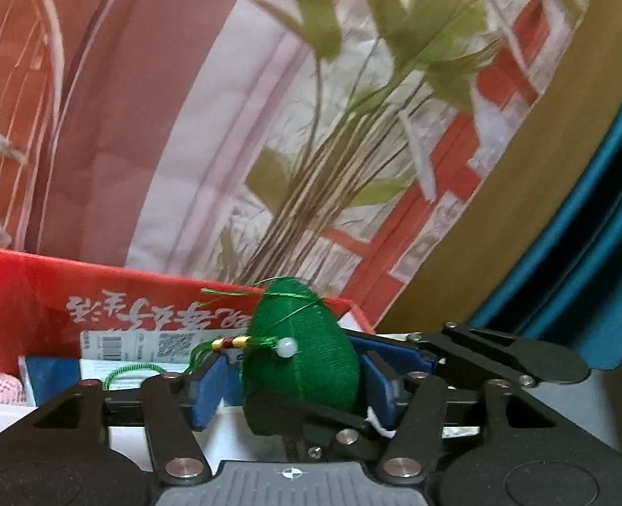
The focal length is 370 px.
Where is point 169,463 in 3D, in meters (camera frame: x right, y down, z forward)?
(-0.026, 0.039, 0.057)

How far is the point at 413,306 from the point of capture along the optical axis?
0.617 metres

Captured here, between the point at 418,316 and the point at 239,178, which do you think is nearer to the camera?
the point at 239,178

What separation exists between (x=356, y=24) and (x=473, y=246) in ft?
1.344

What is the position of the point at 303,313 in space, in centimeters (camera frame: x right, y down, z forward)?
(-0.3, 2.4, 14.5)

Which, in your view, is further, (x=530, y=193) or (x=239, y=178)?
(x=530, y=193)

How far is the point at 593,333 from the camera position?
0.460 meters

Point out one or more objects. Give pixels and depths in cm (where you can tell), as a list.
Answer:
- red box (27, 299): 16.4 cm
- backdrop (201, 109): 32.2 cm
- teal curtain (621, 209)
- green thread-wrapped pouch (305, 358)

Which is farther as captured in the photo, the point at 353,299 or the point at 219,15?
the point at 353,299

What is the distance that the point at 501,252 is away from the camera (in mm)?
624

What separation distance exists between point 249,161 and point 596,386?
0.351 m

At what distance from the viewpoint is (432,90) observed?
375 millimetres

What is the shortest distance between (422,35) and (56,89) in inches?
14.45

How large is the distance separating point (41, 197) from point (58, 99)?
4.38 inches

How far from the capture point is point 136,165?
33.5 cm

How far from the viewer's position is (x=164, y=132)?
0.324 metres

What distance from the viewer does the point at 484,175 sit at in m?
0.472

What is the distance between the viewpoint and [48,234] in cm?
34.0
